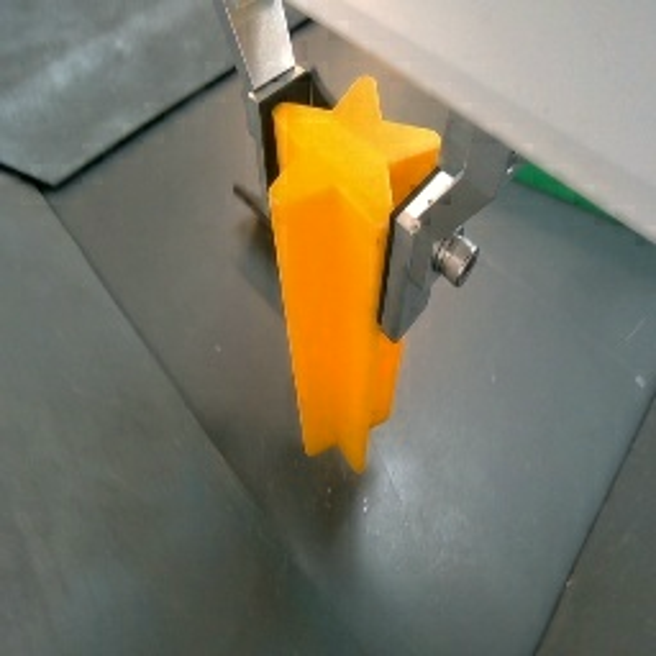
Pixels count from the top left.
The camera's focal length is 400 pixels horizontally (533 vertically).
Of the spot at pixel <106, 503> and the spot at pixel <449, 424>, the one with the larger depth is the spot at pixel <449, 424>.
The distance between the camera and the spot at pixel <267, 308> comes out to 33.6 cm.
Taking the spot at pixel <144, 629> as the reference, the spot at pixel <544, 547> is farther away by 7.6 cm.
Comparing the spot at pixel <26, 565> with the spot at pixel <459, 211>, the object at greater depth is the spot at pixel <26, 565>.
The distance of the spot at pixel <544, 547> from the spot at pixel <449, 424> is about 7.9 cm.
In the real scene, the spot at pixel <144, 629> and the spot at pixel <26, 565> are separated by 5.2 cm, point to point.
